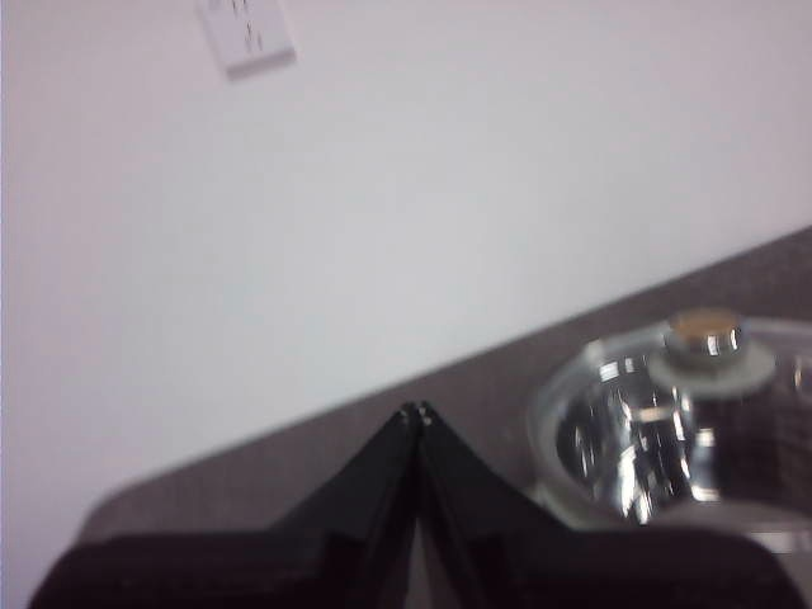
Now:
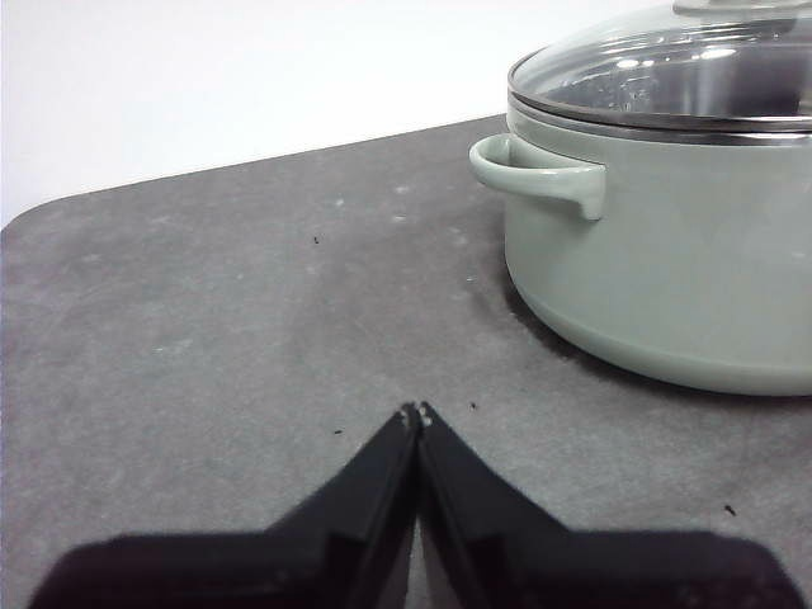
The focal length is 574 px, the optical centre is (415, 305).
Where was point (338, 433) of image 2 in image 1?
out of view
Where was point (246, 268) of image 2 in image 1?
hidden
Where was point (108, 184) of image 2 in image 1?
[175, 469]
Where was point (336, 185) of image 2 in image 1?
hidden
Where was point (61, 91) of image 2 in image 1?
[134, 401]
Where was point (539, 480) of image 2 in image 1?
out of view
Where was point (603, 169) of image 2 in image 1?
hidden
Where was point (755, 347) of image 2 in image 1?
out of view
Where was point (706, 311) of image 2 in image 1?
out of view
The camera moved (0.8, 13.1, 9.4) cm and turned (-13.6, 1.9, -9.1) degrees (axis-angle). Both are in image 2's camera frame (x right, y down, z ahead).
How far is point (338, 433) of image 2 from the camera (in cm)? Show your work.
Match in image 1: out of view, so can't triangulate
Depth by eye ≈ 30.5 cm
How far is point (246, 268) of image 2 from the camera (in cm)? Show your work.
Match in image 1: hidden, so can't triangulate
Depth by eye ≈ 48.4 cm
